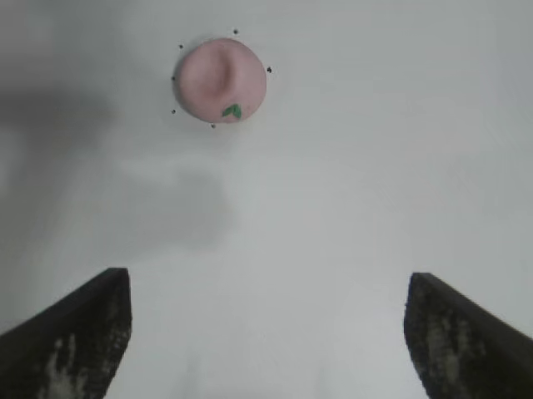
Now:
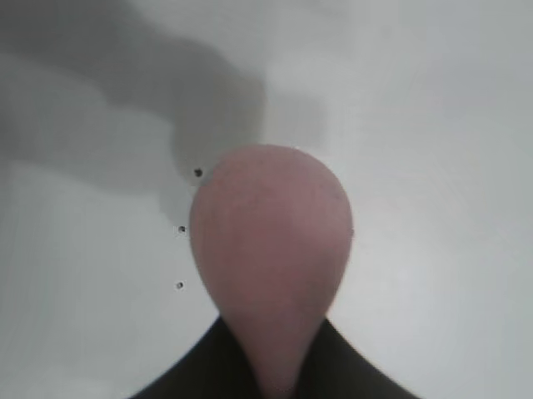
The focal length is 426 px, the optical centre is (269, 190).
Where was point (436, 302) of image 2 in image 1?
[338, 108]
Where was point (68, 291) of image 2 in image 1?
[94, 118]
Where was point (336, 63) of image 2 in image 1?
out of view
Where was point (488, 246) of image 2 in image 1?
[365, 68]
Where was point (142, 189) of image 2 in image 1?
[139, 50]
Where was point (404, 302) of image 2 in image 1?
[316, 109]
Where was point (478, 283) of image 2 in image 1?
[363, 92]
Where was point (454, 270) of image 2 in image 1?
[346, 85]
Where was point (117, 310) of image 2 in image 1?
[126, 129]
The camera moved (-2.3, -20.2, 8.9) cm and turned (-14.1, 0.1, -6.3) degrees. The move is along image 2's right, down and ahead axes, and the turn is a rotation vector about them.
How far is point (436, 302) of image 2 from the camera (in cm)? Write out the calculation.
Match in image 1: (338, 108)
Lens distortion: small
With the camera's turn undone = (338, 108) rotated by (14.1, -0.1, 6.3) degrees = (358, 1)
Disparity in y = 1 − 302 = -301 px
Pixels from centre = 1 − 190 = -189 px
Depth = (focal length × move down − pixels from centre × move ahead) ÷ disparity = (426 × (-20.2) − (-189) × 8.9) ÷ (-301) = (-8605.2 − (-1682.1)) ÷ (-301) = -6923.1 ÷ (-301) = 23.0 cm
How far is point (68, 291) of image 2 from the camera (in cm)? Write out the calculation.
Match in image 1: (94, 118)
Lens distortion: small
With the camera's turn undone = (94, 118) rotated by (14.1, -0.1, 6.3) degrees = (94, -18)
Disparity in y = -18 − 291 = -309 px
Pixels from centre = -18 − 190 = -208 px
Depth = (focal length × move down − pixels from centre × move ahead) ÷ disparity = (426 × (-20.2) − (-208) × 8.9) ÷ (-309) = (-8605.2 − (-1851.2)) ÷ (-309) = -6754 ÷ (-309) = 21.9 cm
